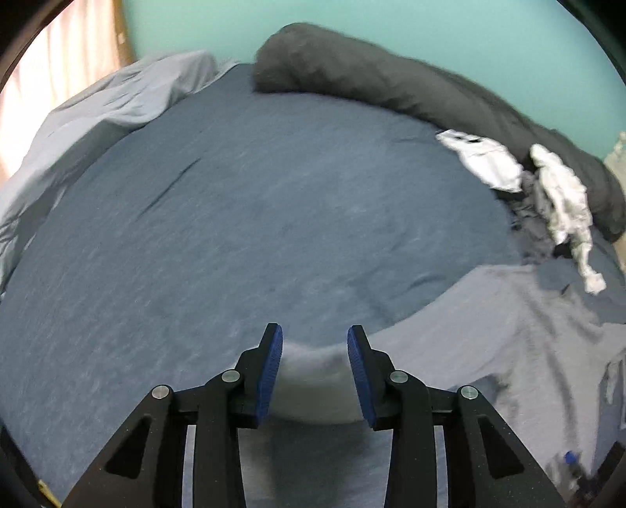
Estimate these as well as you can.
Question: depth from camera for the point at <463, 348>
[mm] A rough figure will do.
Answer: Approximately 231 millimeters.

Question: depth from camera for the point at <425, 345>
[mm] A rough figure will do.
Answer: Approximately 232 millimeters.

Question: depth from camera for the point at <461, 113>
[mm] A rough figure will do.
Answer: Approximately 531 millimeters.

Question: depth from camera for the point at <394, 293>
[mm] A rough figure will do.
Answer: Approximately 277 millimeters.

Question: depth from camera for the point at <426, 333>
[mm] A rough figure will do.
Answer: Approximately 238 millimeters.

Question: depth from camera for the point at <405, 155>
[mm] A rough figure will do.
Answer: Approximately 469 millimeters.

